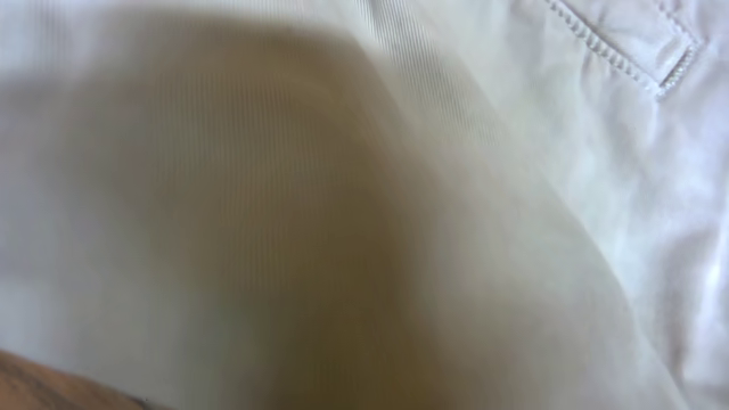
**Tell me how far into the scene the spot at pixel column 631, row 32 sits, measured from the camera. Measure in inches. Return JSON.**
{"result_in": 5.6}

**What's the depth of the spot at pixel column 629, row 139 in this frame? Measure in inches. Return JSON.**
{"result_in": 5.3}

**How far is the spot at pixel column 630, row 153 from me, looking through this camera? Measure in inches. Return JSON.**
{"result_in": 5.3}

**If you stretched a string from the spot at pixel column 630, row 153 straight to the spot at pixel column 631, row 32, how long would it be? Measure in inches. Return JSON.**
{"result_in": 1.9}

